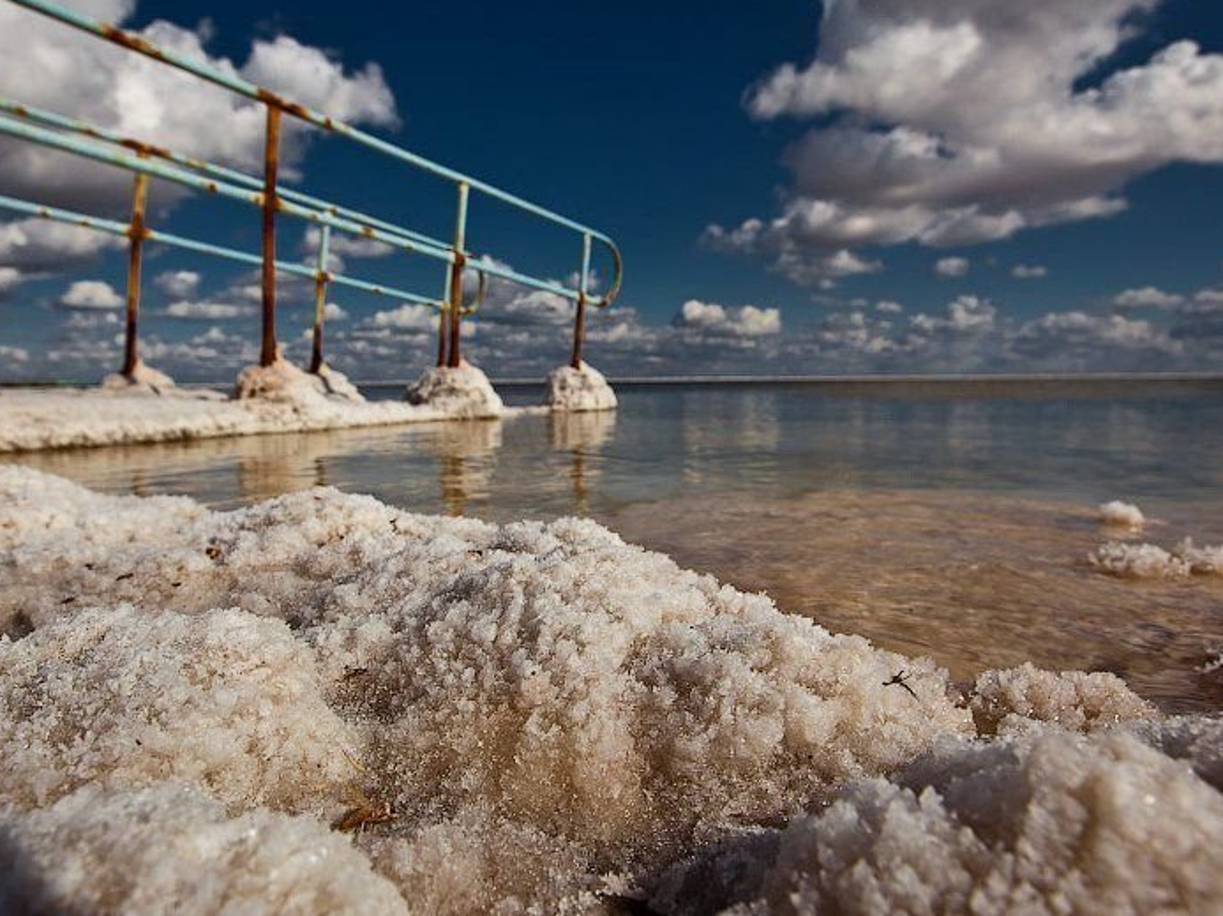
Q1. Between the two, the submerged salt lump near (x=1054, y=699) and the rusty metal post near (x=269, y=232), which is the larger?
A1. the rusty metal post

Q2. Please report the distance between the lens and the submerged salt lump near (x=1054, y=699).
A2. about 2.4 feet

